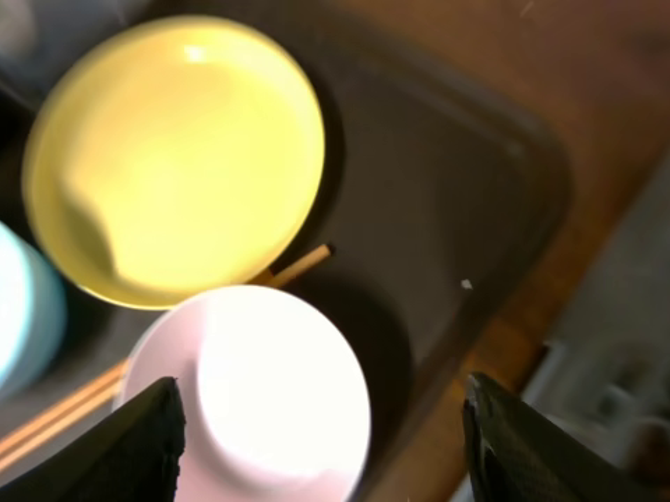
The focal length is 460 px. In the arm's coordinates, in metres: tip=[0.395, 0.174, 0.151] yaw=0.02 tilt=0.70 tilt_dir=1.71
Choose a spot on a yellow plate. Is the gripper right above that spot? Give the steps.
Yellow plate: at (173, 159)
Going straight down, the gripper lands at: (341, 391)
Offset right in the picture ~ -0.105 m
Offset up in the picture ~ 0.136 m
Picture right, in the arm's axes = (cos(yaw), sin(yaw)) = (cos(0.02), sin(0.02)) = (1.000, 0.020)
Picture up, in the arm's axes = (-sin(yaw), cos(yaw)) = (-0.020, 1.000)
Move = offset right * picture right + offset up * picture up = -0.105 * (1.000, 0.020) + 0.136 * (-0.020, 1.000) = (-0.108, 0.134) m
New position = tip + move = (0.395, 0.174) + (-0.108, 0.134) = (0.287, 0.308) m
Distance to move = sqrt((-0.108)**2 + 0.134**2) = 0.172 m
Lined up (within 0.02 m)? 0.172 >= 0.02, so no
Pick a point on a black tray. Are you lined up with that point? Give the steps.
Black tray: at (444, 195)
Going straight down, the gripper lands at: (341, 391)
Offset right in the picture ~ 0.058 m
Offset up in the picture ~ 0.106 m
Picture right, in the arm's axes = (cos(yaw), sin(yaw)) = (cos(0.02), sin(0.02)) = (1.000, 0.020)
Picture up, in the arm's axes = (-sin(yaw), cos(yaw)) = (-0.020, 1.000)
Move = offset right * picture right + offset up * picture up = 0.058 * (1.000, 0.020) + 0.106 * (-0.020, 1.000) = (0.056, 0.107) m
New position = tip + move = (0.395, 0.174) + (0.056, 0.107) = (0.451, 0.281) m
Distance to move = sqrt(0.056**2 + 0.107**2) = 0.121 m
Lined up (within 0.02 m)? 0.121 >= 0.02, so no
